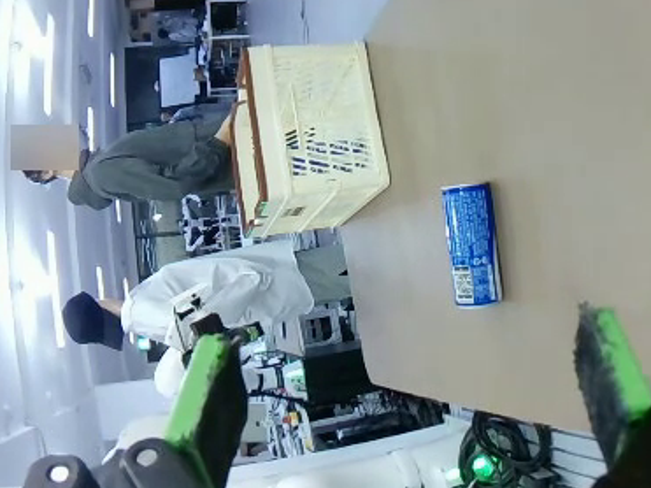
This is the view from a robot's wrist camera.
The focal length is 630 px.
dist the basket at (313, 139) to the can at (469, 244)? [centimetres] 38.6 cm
